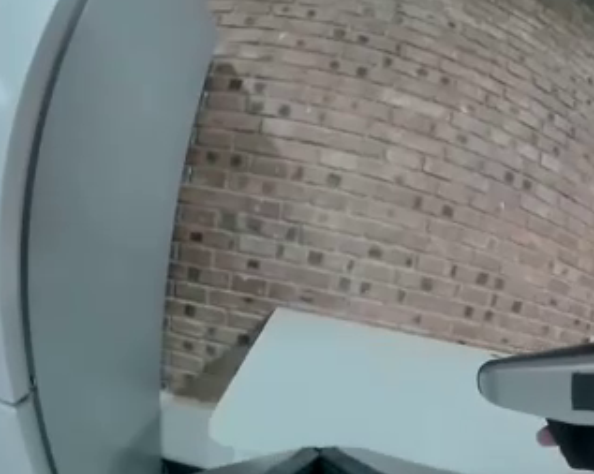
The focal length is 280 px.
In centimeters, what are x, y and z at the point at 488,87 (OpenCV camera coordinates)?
(62.6, -54.3, 83.9)

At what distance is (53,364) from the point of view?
1.151 feet

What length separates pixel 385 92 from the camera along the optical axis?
0.849 m

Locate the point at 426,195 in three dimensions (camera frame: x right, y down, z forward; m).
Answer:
(0.393, -0.139, 0.842)

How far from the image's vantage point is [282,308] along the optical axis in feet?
2.765

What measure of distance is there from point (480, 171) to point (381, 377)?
0.749m

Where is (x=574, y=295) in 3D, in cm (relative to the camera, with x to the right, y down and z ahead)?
(108.5, 16.2, 81.6)

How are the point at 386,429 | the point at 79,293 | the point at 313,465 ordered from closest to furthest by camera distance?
1. the point at 313,465
2. the point at 386,429
3. the point at 79,293

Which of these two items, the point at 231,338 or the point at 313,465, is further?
the point at 231,338

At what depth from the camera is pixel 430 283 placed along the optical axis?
83.7 centimetres

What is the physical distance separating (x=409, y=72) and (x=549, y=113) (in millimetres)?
562

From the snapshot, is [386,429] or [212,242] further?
[212,242]

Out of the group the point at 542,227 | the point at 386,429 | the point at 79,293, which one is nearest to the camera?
the point at 386,429

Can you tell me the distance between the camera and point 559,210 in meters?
0.826

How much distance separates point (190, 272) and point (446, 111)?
3.133 feet

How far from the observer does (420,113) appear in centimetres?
84.5

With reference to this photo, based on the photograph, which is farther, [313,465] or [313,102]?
[313,102]

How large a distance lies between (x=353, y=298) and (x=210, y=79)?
0.817m

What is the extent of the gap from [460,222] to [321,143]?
49.3cm

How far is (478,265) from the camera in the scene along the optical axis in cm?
83.3

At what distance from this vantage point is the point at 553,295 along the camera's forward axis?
820 mm

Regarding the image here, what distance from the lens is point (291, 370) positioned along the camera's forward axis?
0.438 meters

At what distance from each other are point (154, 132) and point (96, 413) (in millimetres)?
623
